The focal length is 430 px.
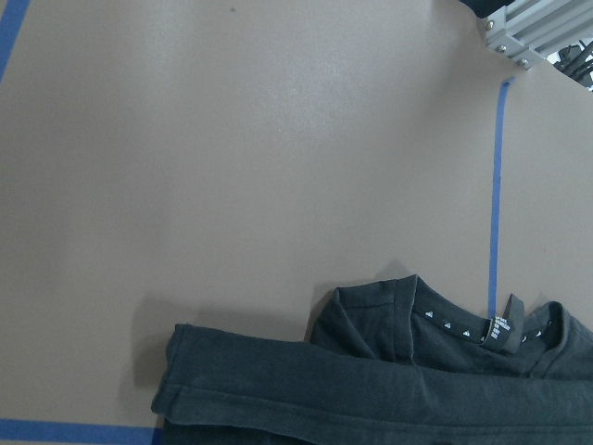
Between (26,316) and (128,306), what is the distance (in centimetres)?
5.1

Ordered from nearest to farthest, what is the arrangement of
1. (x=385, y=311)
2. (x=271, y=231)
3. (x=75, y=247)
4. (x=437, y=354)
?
(x=75, y=247) → (x=271, y=231) → (x=385, y=311) → (x=437, y=354)

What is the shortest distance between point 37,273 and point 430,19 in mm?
382

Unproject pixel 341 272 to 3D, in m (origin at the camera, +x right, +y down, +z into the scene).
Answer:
(0.033, 0.035, 0.319)

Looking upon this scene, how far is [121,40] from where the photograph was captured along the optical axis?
0.888 ft

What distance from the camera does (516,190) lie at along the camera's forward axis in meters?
0.422

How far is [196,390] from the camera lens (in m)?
0.244

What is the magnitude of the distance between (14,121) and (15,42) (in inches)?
1.87

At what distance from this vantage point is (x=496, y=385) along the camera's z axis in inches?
13.91

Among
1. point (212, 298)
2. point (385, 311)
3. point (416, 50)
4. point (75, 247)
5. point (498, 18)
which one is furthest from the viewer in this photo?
point (498, 18)

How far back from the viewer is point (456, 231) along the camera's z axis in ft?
1.237

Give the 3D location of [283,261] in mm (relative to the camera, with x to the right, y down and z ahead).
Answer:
(-10, 26, 298)

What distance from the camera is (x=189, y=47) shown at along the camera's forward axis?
0.290m

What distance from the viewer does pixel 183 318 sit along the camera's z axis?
0.866 feet

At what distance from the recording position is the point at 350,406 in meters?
0.286

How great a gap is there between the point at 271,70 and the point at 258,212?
107mm

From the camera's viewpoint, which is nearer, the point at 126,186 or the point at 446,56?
the point at 126,186

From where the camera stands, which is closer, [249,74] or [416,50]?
[249,74]

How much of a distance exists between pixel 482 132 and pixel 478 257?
0.400 ft

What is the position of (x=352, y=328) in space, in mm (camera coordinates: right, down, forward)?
(39, 72, 300)

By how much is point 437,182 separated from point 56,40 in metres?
0.300

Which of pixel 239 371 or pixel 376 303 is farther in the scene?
pixel 376 303

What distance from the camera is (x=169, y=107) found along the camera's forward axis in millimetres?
278
